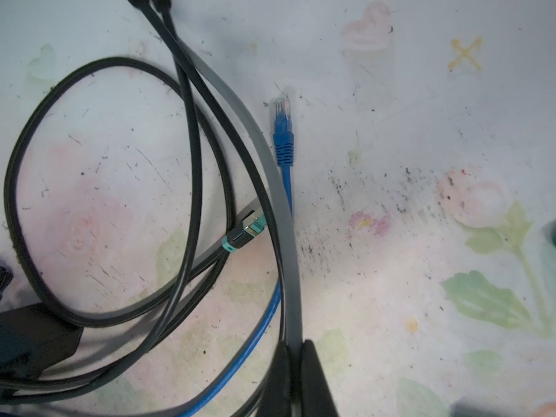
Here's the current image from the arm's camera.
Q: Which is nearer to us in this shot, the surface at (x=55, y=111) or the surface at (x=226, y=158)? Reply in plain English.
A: The closer one is the surface at (x=226, y=158).
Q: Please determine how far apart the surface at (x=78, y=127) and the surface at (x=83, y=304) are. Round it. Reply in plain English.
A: Around 15 centimetres, point to point.
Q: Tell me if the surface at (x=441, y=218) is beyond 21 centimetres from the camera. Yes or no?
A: no
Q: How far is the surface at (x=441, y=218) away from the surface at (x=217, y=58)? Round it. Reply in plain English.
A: Estimated: 20 centimetres.
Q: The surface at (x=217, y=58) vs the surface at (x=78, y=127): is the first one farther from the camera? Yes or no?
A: no
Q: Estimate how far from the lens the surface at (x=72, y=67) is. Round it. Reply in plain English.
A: Around 24 centimetres.
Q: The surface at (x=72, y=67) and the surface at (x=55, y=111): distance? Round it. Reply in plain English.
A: Around 4 centimetres.
